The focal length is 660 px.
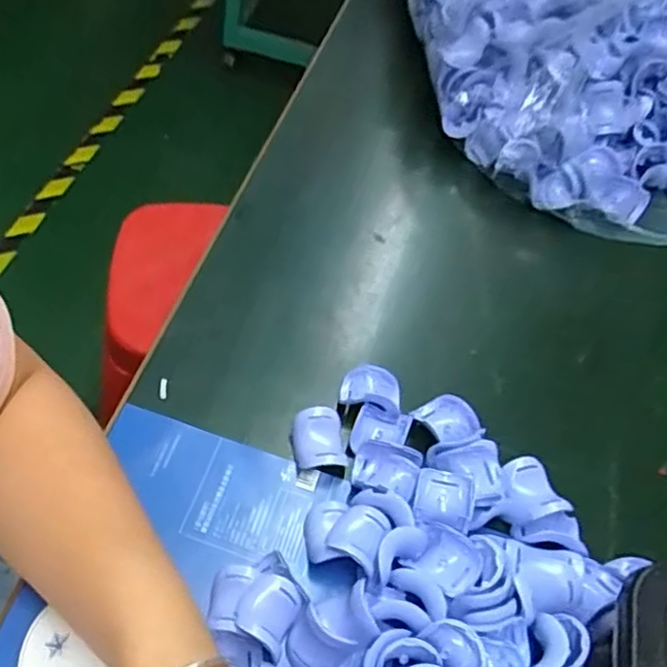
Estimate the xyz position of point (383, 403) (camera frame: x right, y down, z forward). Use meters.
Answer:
(0.029, 0.045, 0.415)

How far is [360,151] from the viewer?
24.40 inches

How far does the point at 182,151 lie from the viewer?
6.101ft

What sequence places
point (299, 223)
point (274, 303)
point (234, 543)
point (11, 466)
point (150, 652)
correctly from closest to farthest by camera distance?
point (150, 652) → point (11, 466) → point (234, 543) → point (274, 303) → point (299, 223)

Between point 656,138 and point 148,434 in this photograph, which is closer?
point 148,434

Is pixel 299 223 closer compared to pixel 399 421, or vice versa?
pixel 399 421

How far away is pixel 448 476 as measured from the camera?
1.262 ft

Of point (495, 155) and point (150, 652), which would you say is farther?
point (495, 155)

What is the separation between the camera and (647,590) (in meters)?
0.30

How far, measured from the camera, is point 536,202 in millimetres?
580

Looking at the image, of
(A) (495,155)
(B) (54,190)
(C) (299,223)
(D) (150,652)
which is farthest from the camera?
(B) (54,190)

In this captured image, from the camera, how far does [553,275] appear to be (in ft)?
1.96

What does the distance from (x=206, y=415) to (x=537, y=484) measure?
201 millimetres

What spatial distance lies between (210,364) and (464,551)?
7.66 inches

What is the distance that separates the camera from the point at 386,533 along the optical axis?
0.35 meters

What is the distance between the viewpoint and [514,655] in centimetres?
32.0

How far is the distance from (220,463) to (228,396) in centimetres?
5.0

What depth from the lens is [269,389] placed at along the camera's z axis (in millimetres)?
428

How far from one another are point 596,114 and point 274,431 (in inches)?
14.74

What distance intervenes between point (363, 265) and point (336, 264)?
2.0cm

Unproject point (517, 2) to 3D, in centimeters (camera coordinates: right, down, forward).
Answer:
(13.8, -25.4, 60.3)

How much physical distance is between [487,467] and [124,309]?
53.7 cm

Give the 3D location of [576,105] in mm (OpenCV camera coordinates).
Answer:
(182, -171, 590)
